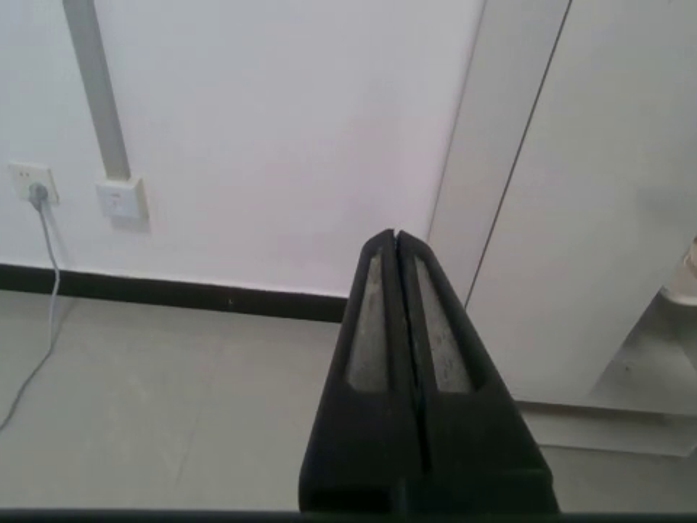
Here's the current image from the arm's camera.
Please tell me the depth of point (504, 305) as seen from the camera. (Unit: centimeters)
67.0cm
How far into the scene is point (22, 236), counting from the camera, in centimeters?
95.3cm
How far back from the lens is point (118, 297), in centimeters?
102.8cm
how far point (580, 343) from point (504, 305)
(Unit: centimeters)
16.1cm
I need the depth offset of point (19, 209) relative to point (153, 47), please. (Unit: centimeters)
17.4cm
